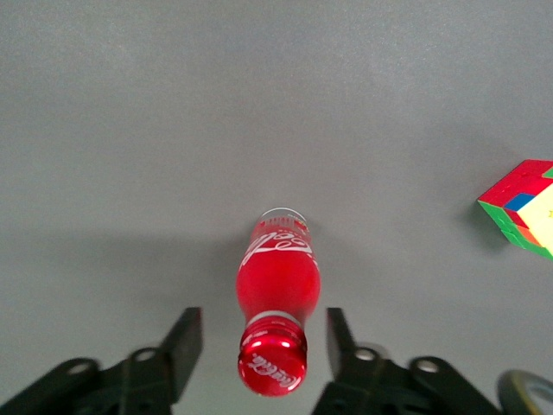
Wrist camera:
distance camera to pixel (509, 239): 302 millimeters
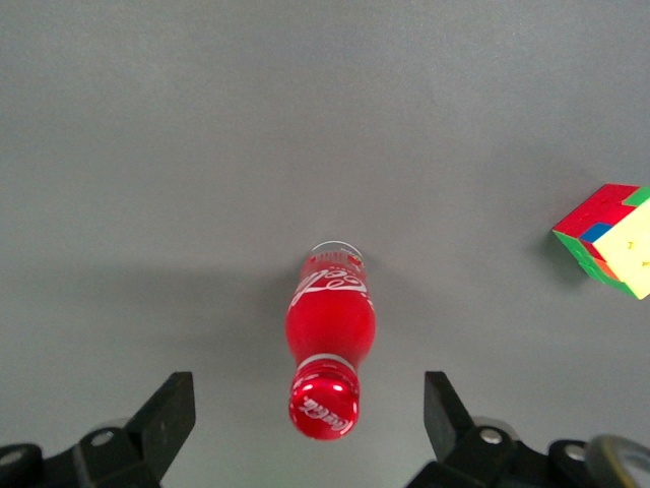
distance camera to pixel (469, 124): 300 millimeters
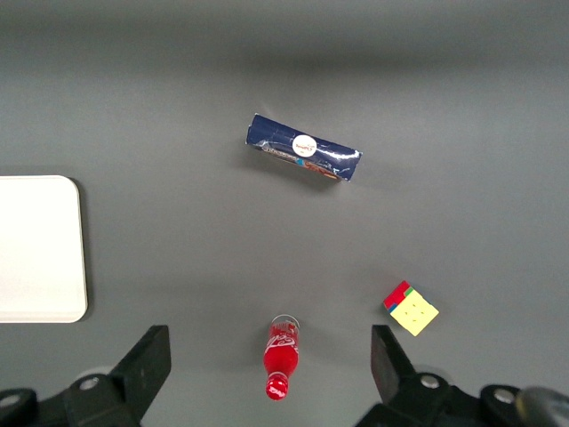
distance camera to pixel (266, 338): 619 millimeters
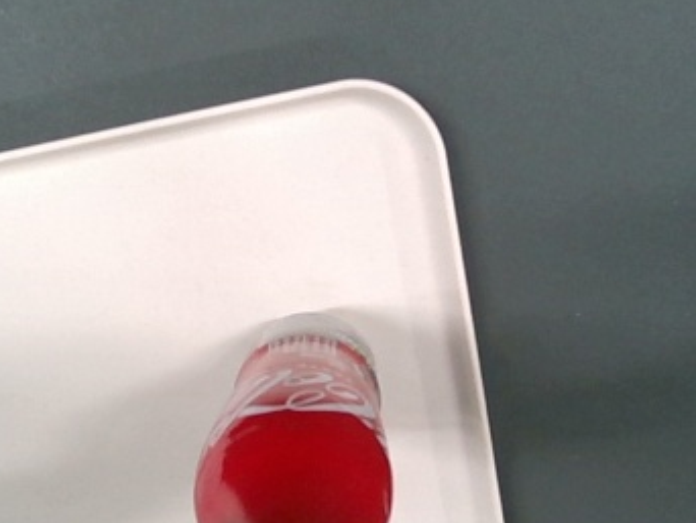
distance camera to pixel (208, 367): 326 millimeters
